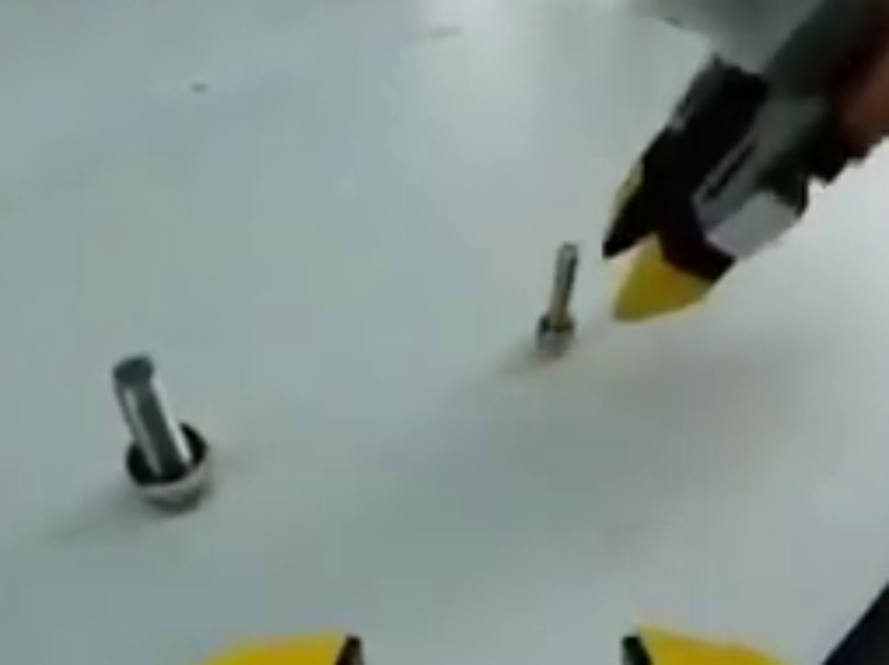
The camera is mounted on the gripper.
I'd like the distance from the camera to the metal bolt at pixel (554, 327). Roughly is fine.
35 centimeters
